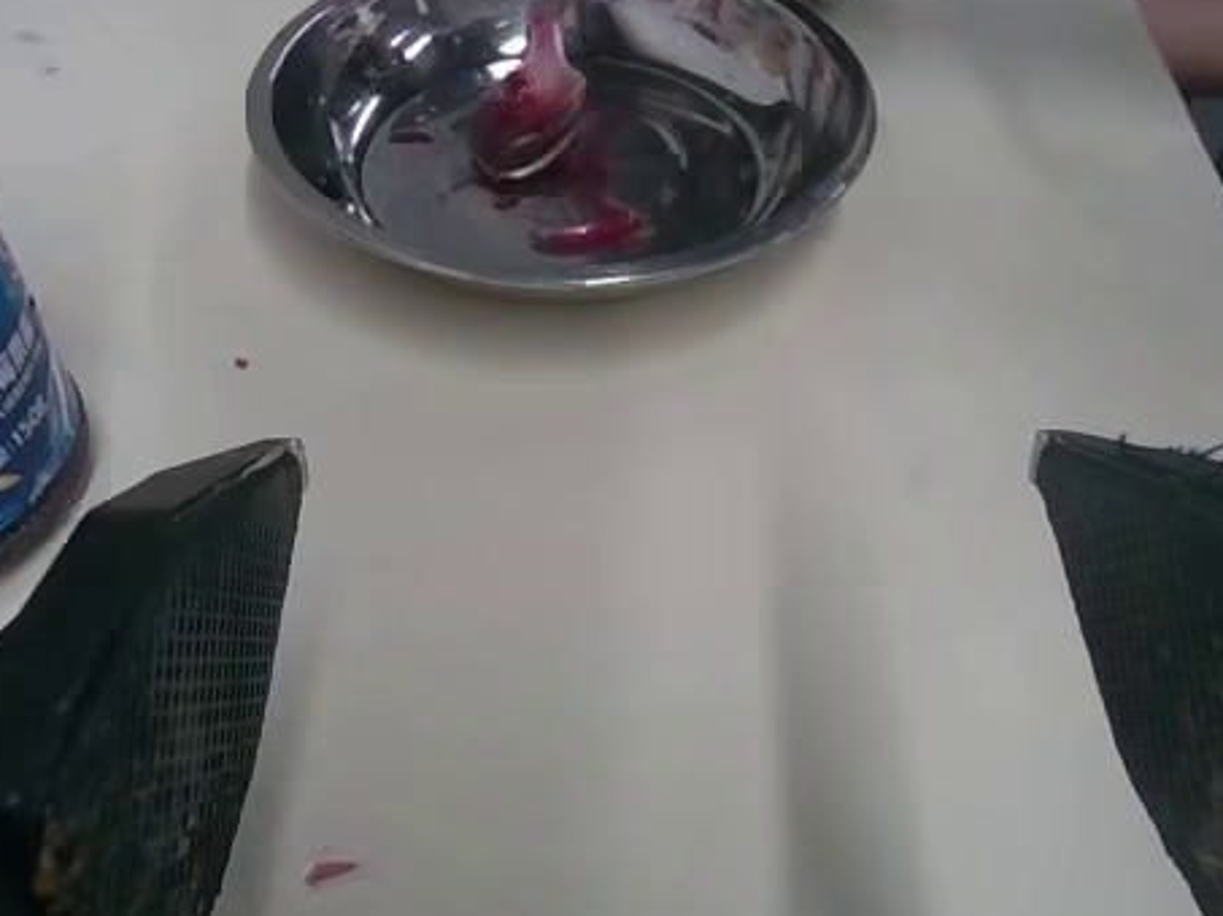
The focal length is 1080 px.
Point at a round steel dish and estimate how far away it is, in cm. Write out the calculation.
Pixel: (727, 120)
Edge pixels: (248, 104), (871, 142)
Size in the image = sqrt((871 - 248)**2 + (142 - 104)**2) = 624 px
Real size ~ 13.3 cm
Distance = focal length * real size / size in the image = 1080 * 13.3 / 624 = 23.0 cm
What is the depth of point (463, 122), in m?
0.26
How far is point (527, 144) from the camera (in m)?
0.25
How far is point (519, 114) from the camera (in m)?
0.25
